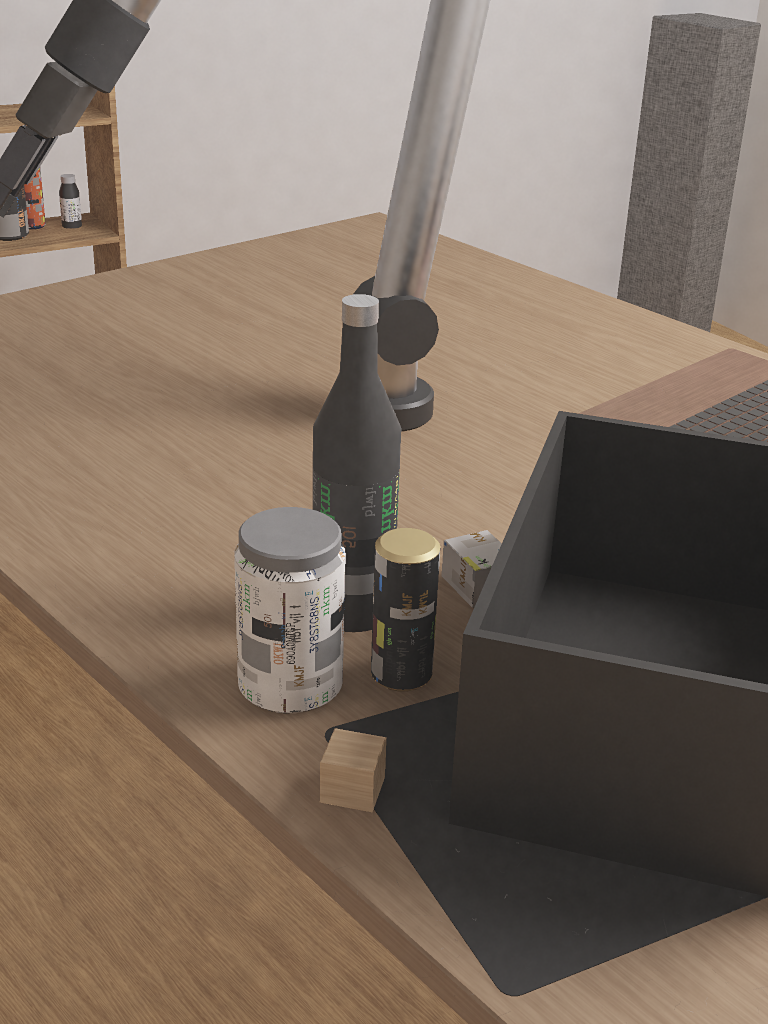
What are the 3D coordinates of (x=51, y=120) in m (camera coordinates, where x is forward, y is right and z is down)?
(1.220, -0.313, -0.369)

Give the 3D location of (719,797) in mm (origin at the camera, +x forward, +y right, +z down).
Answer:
(876, 227, 193)

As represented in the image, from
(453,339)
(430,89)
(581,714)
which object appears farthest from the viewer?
(453,339)

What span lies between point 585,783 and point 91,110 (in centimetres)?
216.1

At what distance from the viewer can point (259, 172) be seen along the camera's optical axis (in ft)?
11.327

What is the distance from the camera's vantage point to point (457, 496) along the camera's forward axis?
140.0cm

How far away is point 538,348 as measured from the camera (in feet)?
5.834

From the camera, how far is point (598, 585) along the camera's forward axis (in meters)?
1.245

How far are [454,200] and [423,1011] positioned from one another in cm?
250.3

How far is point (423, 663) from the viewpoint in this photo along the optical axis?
108.4cm

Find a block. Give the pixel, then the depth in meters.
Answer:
[352,770], 0.948 meters

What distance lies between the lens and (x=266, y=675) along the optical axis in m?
1.042

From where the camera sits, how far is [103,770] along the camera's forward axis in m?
2.381

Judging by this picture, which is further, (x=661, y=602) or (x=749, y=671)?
(x=661, y=602)

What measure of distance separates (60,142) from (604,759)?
267.7 cm

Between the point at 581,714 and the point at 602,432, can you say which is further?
the point at 602,432

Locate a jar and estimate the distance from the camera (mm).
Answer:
[290,609], 1007 mm

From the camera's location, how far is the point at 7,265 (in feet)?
10.579

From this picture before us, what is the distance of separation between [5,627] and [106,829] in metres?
0.685
